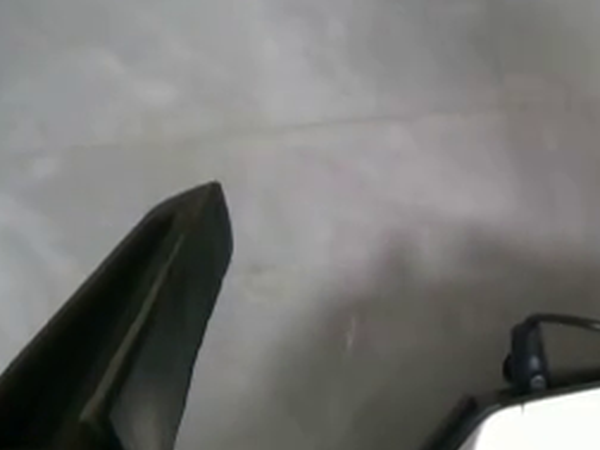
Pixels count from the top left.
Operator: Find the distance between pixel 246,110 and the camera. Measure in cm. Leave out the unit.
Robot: 80.4
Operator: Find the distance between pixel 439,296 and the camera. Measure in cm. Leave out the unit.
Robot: 77.8
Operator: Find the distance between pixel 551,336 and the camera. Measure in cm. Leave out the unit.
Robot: 56.5
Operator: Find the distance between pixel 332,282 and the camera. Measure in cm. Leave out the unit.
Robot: 78.6
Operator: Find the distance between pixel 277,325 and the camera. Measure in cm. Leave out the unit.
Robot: 78.6
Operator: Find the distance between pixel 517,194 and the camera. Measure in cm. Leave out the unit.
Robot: 78.0
